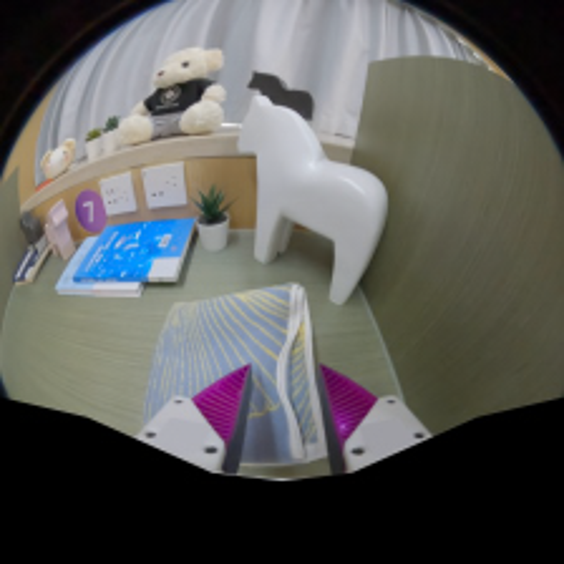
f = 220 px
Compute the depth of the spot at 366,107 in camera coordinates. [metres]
0.258 metres.
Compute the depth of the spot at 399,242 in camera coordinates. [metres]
0.247 metres.
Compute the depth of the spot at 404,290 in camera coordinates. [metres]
0.240 metres.
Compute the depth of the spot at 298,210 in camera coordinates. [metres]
0.273 metres.
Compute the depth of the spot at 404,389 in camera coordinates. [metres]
0.221 metres.
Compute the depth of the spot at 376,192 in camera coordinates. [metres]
0.218 metres.
